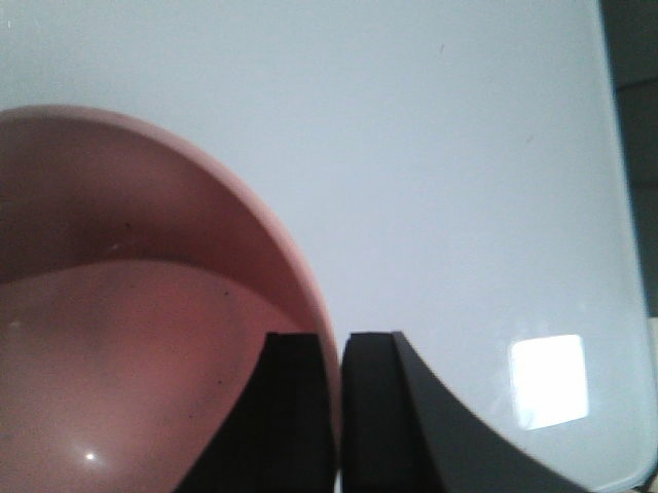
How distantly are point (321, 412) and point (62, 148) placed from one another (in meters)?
0.099

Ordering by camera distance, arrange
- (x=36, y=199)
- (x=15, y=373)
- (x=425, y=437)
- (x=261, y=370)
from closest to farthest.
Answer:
(x=425, y=437), (x=261, y=370), (x=36, y=199), (x=15, y=373)

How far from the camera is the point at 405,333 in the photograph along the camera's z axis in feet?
1.086

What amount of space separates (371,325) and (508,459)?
25.3cm

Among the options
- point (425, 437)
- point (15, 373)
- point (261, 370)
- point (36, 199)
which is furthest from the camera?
point (15, 373)

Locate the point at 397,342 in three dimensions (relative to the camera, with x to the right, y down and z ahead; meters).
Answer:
(0.015, 0.023, 0.107)

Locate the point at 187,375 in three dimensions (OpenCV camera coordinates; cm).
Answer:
(-4.6, 4.7, 17.0)

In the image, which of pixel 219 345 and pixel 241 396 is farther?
pixel 219 345

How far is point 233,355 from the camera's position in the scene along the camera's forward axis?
170 millimetres

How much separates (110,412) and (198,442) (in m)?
0.033

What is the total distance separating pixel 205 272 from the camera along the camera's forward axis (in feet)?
0.566

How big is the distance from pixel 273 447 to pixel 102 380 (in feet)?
0.378

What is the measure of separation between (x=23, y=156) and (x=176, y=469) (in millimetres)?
103

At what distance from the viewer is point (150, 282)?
171 millimetres

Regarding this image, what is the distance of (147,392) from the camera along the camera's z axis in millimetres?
170

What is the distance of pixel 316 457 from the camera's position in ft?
0.251

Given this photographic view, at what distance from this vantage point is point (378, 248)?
12.85 inches

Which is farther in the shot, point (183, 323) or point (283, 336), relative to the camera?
point (183, 323)

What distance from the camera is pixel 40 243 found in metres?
0.156

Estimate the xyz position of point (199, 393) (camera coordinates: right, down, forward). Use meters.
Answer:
(-0.042, 0.053, 0.169)

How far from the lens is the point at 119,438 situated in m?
0.166

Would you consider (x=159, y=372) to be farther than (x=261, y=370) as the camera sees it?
Yes

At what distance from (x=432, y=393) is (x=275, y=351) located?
3.3cm
